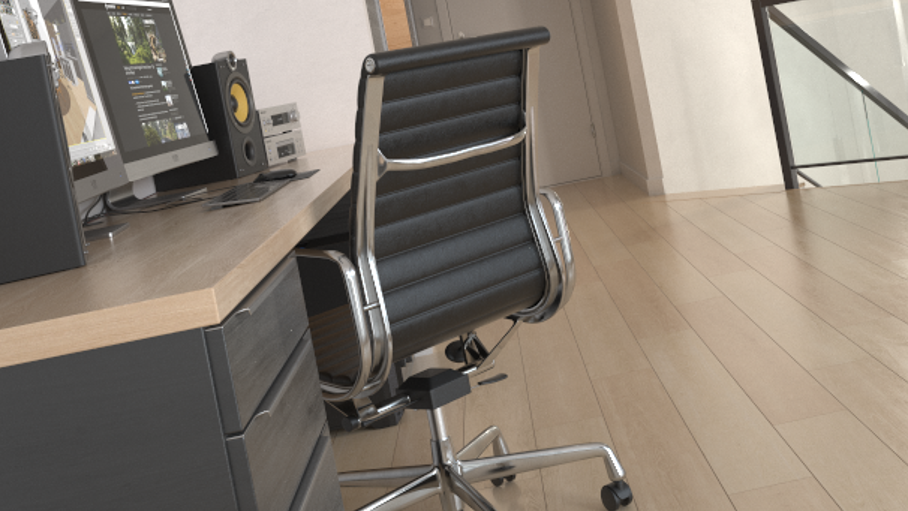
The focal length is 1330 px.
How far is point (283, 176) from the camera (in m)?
3.231
